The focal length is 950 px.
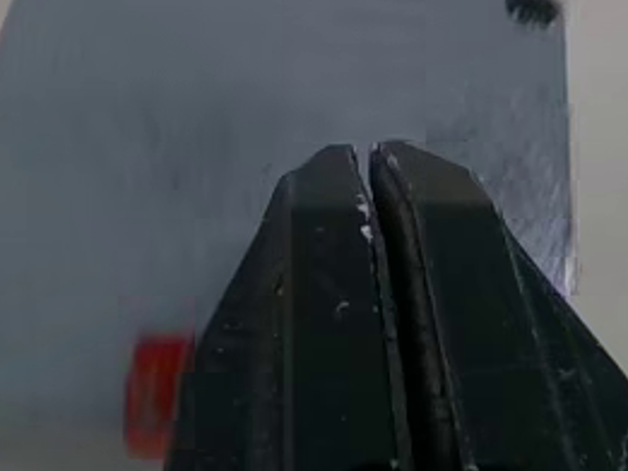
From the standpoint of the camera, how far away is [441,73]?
12.1 centimetres

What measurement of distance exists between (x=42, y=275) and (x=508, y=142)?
58mm

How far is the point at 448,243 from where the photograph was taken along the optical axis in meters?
0.073

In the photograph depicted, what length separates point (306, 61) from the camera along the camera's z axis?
0.121 metres

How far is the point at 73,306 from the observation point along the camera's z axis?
0.103 m

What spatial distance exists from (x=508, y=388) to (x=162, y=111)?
0.216 feet

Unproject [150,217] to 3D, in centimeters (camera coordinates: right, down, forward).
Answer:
(-1.9, -0.2, 10.9)

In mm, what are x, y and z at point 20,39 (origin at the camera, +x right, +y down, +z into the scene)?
(-38, -25, 119)

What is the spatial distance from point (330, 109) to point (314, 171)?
0.082 ft

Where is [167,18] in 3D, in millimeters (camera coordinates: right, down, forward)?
(-19, -29, 122)

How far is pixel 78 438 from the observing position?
0.102 meters

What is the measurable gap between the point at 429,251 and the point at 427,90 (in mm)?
53

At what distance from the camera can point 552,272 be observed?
109mm

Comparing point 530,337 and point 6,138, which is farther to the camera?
point 6,138

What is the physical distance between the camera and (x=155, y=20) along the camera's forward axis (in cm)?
12.2

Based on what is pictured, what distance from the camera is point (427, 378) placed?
65 millimetres

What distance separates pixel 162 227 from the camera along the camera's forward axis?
109mm

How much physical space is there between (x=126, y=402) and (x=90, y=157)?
0.031 meters

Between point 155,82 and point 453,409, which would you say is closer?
point 453,409
